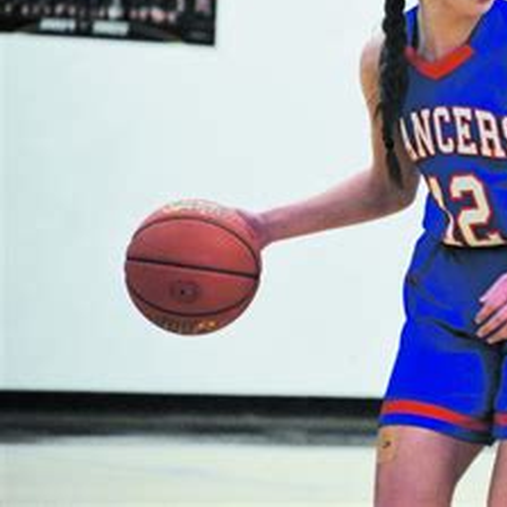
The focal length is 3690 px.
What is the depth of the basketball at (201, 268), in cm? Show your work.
Edges: (123, 268), (262, 268)
Actual size: about 30.4 cm
Size in the image = 262 - 123 = 139 px
Depth = focal length * actual size / size in the image = 3690 * 30.4 / 139 = 807.0 cm
